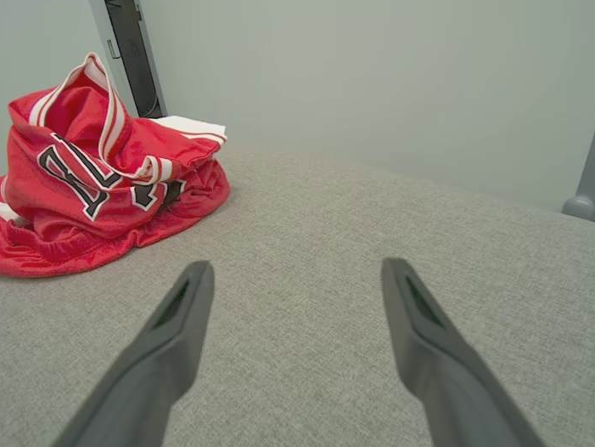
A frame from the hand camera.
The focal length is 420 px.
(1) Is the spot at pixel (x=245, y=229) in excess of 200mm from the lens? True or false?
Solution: true
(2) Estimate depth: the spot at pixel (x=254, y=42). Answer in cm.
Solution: 83.5
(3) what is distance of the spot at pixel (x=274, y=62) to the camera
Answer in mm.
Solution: 831
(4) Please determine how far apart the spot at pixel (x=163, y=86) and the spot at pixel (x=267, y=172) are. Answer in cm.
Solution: 76.5
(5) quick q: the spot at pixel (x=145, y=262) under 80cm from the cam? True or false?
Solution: true
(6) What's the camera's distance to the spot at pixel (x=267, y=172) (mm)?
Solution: 451
